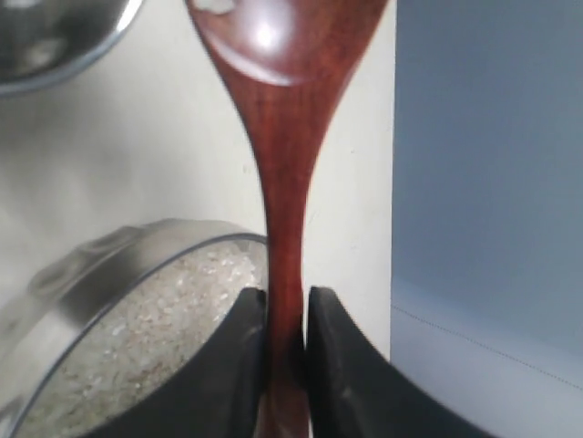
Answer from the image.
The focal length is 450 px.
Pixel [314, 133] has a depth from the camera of 3.6in.
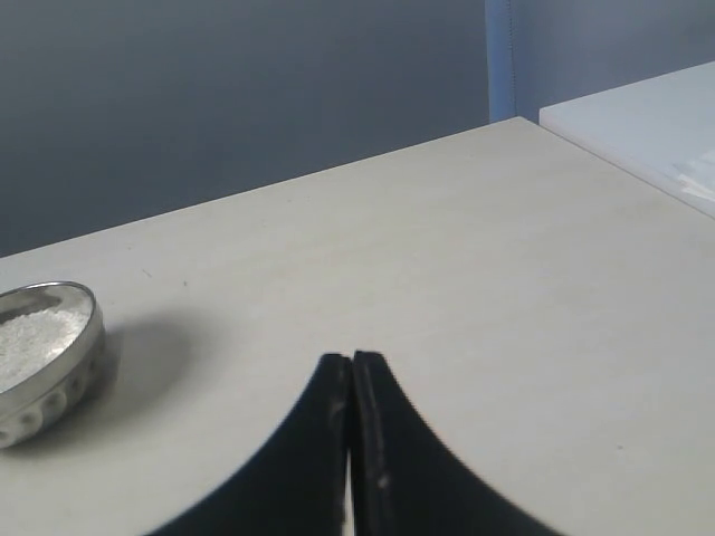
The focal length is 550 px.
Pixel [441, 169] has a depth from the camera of 24.2in.
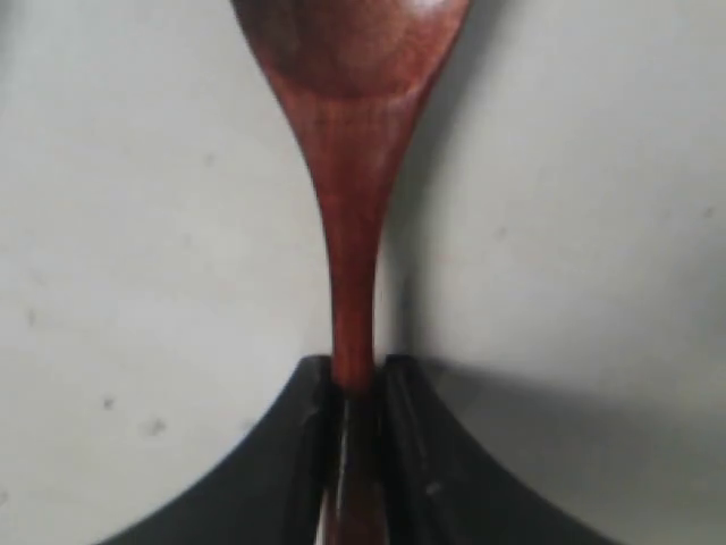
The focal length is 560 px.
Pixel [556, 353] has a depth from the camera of 4.6in.
